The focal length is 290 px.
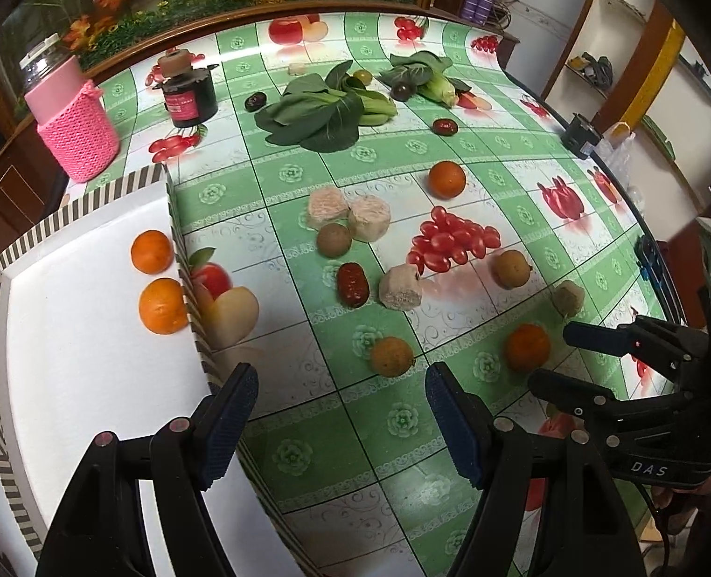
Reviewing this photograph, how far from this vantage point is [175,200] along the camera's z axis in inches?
7.37

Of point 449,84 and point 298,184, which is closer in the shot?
point 298,184

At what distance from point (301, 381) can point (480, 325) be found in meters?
0.125

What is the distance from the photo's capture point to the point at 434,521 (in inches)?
5.05

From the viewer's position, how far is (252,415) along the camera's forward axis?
14.6 cm

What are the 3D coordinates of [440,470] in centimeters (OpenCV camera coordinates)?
(5.3, 10.9, 14.3)

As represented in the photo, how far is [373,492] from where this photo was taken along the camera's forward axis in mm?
134

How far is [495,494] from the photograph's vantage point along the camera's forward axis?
0.047 m

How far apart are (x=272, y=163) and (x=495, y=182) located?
8.38 inches

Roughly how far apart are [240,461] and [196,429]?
54mm

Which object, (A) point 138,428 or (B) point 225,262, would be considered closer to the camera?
(A) point 138,428

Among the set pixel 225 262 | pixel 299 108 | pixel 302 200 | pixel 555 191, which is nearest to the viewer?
pixel 225 262

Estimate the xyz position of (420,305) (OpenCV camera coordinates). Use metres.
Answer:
(0.043, 0.011, 0.186)

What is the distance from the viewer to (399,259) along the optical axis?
19.8 cm

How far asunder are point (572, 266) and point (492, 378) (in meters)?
0.156

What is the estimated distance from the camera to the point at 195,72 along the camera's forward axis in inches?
8.17

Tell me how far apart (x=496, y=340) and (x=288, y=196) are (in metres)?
0.187

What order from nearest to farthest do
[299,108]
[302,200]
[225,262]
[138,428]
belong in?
[138,428], [225,262], [302,200], [299,108]

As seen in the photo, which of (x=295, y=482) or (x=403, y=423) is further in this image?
(x=403, y=423)

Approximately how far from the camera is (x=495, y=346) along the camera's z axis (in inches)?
7.12

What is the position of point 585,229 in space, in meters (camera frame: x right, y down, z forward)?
(0.271, -0.070, 0.253)

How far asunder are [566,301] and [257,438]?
244 mm

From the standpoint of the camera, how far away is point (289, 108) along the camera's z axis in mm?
233
